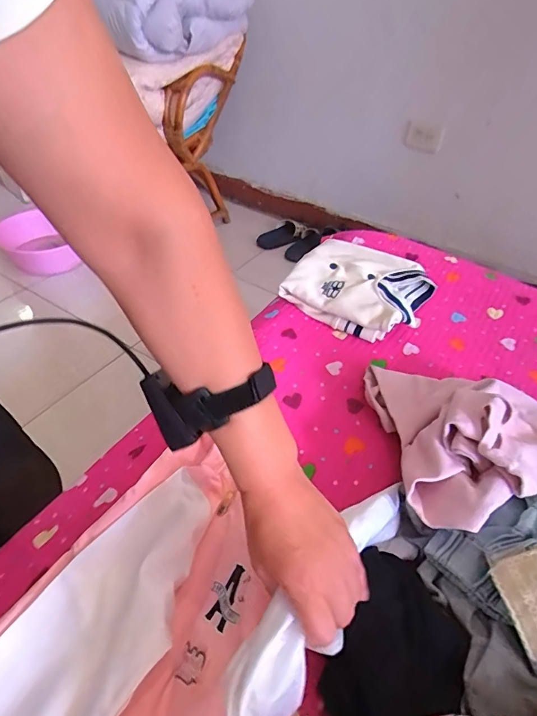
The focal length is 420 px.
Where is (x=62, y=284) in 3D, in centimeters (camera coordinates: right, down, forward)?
(-76.1, -27.3, 158.7)

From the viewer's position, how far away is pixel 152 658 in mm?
391

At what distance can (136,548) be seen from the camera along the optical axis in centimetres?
48.7

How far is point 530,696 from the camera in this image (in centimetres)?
36.6

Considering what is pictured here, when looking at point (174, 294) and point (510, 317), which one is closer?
point (174, 294)

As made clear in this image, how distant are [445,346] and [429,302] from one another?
0.133m

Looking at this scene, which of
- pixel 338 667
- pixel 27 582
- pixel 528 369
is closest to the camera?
pixel 338 667

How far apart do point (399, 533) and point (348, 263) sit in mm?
554

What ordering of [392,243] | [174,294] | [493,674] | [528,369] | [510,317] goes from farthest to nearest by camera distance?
[392,243] → [510,317] → [528,369] → [493,674] → [174,294]

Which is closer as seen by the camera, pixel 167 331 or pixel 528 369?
pixel 167 331

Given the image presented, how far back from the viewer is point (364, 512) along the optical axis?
1.484 ft

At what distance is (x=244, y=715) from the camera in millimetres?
291

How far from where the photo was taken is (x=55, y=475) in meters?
0.819

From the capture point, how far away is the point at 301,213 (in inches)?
81.40

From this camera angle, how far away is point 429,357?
2.626 feet

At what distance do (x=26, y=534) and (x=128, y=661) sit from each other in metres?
0.250

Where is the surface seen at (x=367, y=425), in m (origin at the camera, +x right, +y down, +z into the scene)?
(0.155, 0.106, 0.660)

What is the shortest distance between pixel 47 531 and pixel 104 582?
0.463 feet

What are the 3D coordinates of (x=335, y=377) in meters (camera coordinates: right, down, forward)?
(0.120, 0.033, 0.749)

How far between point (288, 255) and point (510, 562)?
1.656m

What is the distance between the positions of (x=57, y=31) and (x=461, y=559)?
0.545m

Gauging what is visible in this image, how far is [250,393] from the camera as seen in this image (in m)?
0.324

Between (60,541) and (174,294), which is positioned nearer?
(174,294)
